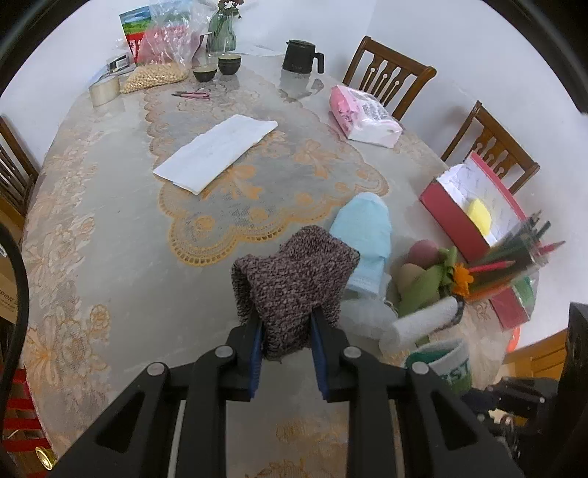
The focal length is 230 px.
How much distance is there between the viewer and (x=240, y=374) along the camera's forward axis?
6.9cm

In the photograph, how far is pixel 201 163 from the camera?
25.5 centimetres

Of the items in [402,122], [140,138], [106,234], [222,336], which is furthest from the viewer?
[402,122]

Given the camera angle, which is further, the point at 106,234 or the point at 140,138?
the point at 140,138

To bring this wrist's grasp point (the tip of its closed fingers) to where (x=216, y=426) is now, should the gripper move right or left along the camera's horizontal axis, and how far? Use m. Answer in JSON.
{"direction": "left", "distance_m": 0.018}

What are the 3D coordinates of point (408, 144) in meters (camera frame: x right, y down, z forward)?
(0.268, -0.231, 0.396)

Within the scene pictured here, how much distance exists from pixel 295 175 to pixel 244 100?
23.8 cm

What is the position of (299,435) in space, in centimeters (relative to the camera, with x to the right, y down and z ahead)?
(1.2, 15.0, 13.7)

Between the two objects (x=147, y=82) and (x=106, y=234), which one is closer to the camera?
(x=106, y=234)

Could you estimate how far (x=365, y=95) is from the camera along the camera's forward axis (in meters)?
0.357

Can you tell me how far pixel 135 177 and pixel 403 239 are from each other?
1.157ft

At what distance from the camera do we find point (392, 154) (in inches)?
13.89

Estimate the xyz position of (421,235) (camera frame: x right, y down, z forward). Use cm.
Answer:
(18.5, -2.2, 26.5)

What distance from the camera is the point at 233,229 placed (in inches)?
8.69

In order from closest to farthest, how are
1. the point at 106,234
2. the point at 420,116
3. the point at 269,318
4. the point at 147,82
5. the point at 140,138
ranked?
the point at 269,318 < the point at 106,234 < the point at 140,138 < the point at 147,82 < the point at 420,116

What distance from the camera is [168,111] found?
32.1cm

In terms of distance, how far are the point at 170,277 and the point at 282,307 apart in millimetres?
133

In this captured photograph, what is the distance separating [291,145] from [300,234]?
0.715ft

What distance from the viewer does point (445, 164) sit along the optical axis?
1.316ft

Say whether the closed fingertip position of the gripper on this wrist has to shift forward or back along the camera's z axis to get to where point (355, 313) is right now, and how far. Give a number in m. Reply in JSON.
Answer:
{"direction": "forward", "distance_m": 0.045}

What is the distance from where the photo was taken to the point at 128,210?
8.26 inches

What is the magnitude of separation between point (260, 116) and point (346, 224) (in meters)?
0.264

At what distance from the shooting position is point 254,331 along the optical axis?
0.292 ft

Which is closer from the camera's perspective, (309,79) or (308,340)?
(308,340)

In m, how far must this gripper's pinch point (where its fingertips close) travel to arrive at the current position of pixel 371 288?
0.087

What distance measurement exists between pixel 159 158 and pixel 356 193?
0.888 ft

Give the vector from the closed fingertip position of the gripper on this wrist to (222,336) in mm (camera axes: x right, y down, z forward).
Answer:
(-51, 35, 39)
